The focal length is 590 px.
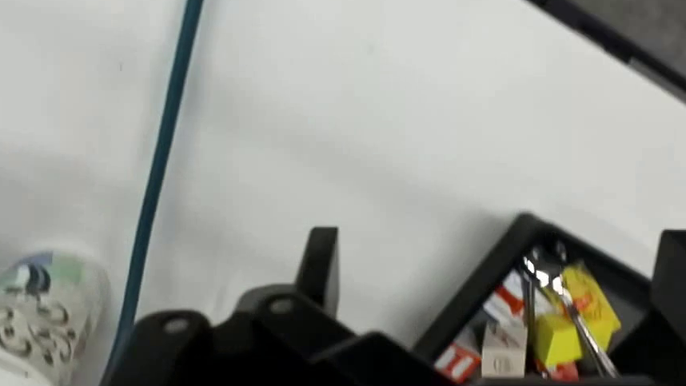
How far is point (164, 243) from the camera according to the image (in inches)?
16.11

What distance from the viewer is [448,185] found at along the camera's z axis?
39.2 centimetres

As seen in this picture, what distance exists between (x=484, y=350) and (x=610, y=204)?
136 millimetres

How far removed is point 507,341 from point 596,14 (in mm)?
978

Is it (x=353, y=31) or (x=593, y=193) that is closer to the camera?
(x=353, y=31)

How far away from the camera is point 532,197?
1.301 ft

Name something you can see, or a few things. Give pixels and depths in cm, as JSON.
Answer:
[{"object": "blue-green hose", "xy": [168, 113], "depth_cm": 34.2}, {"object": "paper cup", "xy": [11, 345], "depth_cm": 31.2}]

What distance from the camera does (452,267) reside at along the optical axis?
422 millimetres

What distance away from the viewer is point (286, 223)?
15.91 inches

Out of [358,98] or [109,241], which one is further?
[109,241]

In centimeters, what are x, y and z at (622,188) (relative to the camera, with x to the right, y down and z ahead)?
(19.3, -0.3, 39.3)

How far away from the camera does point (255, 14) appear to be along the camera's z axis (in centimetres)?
34.2

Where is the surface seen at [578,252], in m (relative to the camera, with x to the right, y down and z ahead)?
(0.163, 0.042, 0.396)

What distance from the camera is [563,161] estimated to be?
0.384m

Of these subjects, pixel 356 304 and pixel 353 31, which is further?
pixel 356 304

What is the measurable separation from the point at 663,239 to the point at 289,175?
267 mm

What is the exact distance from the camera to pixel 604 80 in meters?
0.360

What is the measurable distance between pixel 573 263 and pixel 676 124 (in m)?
0.115
